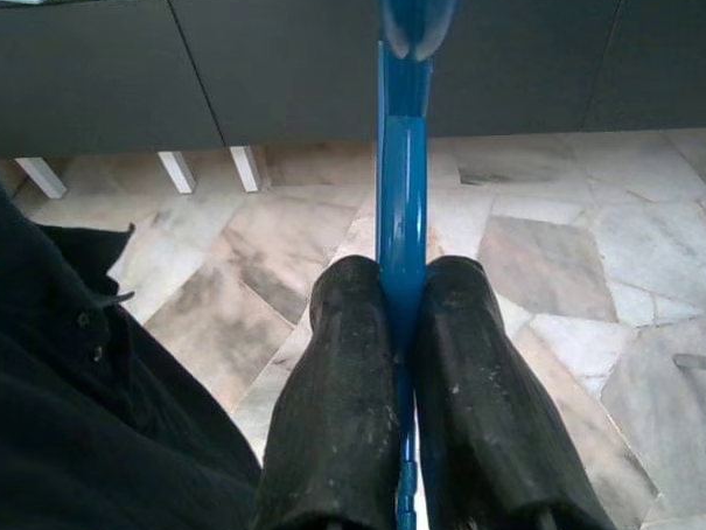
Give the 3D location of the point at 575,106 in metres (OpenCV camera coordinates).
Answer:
(0.423, -0.299, 0.870)

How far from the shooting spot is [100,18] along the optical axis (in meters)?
0.821

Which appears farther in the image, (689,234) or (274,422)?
(689,234)

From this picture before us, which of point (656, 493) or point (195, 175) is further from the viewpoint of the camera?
point (195, 175)

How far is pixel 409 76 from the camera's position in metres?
0.073

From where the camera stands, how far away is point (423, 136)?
8.1 cm

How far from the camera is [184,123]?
0.977m

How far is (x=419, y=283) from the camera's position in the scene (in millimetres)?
84

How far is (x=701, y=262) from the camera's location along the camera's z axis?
0.928 metres

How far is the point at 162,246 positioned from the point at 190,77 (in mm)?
421

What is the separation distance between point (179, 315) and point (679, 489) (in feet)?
3.087

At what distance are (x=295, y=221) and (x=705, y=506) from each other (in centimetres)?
92.5

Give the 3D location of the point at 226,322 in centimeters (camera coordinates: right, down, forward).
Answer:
(-26.1, 12.1, 96.9)

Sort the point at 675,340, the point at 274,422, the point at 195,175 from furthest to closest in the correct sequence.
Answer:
the point at 195,175 > the point at 675,340 > the point at 274,422

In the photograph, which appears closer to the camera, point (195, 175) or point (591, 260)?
point (591, 260)

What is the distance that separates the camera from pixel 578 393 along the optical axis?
0.794m

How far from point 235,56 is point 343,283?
0.891m

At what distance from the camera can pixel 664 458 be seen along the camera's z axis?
71.7cm

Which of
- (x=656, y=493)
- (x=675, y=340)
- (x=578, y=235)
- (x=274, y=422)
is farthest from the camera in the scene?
(x=578, y=235)

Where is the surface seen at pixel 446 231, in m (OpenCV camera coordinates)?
(0.213, -0.075, 1.058)

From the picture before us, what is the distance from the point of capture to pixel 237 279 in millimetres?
1038

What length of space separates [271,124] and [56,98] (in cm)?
43.6

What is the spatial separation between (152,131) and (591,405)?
39.76 inches
